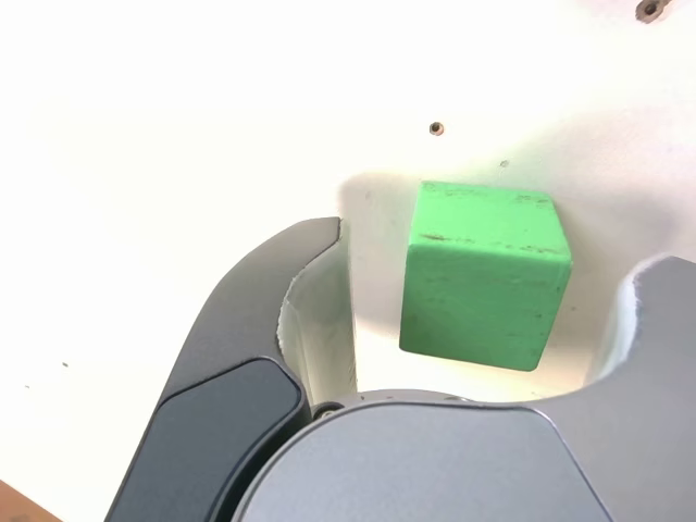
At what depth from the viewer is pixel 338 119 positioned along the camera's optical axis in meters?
0.132

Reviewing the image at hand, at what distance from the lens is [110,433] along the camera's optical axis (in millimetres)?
296

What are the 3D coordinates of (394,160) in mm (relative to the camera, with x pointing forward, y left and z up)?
(135, -16, 32)

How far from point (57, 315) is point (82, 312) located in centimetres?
2.1

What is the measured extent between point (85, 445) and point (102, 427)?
4.2 centimetres

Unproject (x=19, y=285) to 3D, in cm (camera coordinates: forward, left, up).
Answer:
(22.5, 17.5, -1.3)

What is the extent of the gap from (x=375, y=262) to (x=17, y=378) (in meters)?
0.277

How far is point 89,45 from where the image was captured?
0.462ft

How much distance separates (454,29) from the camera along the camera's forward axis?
0.111 m

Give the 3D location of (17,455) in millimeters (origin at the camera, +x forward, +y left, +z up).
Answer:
(363, 282, -167)

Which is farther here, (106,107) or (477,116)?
(106,107)

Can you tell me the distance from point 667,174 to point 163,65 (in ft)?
0.509

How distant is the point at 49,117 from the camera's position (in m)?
0.161

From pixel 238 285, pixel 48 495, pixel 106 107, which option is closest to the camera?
pixel 238 285

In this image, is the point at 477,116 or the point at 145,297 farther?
the point at 145,297

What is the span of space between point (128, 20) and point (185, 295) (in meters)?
0.112

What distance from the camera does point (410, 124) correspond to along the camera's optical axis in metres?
0.127

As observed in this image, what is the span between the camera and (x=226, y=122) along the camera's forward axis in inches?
5.60

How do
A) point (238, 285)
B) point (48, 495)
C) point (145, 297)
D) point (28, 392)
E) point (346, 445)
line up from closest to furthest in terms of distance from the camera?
point (346, 445) → point (238, 285) → point (145, 297) → point (28, 392) → point (48, 495)

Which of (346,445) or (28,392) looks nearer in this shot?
(346,445)

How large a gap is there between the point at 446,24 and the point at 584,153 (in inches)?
2.07

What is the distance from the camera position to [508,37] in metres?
0.108

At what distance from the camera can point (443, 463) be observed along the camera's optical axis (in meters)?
0.052
